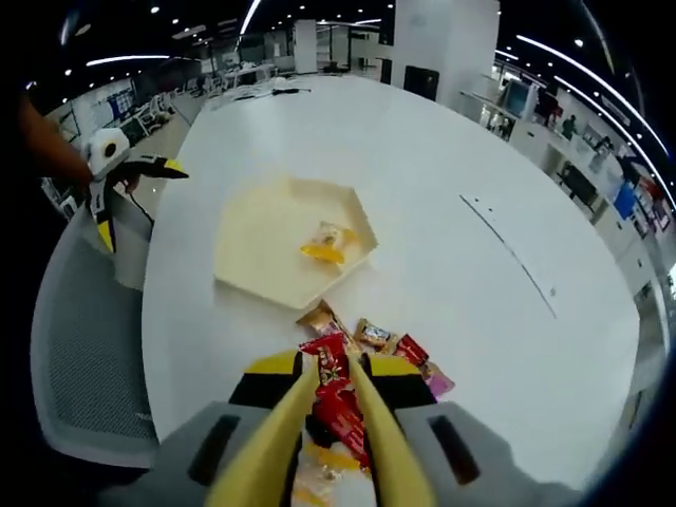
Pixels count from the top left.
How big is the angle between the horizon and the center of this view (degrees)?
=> 53°.
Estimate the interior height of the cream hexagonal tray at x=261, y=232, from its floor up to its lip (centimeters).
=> 2.6cm.
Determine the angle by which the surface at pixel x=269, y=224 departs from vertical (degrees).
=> 89°.
